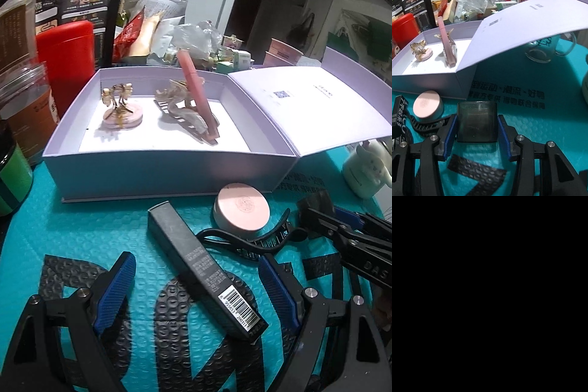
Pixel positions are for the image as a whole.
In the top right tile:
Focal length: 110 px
What's the range from the camera to the dark translucent square case at (477, 121)? Tell me briefly. The dark translucent square case at (477, 121) is at a depth of 102 mm.
Hey, how wide's the dark translucent square case at (477, 121)? Tell me briefly. The width of the dark translucent square case at (477, 121) is 41 mm.
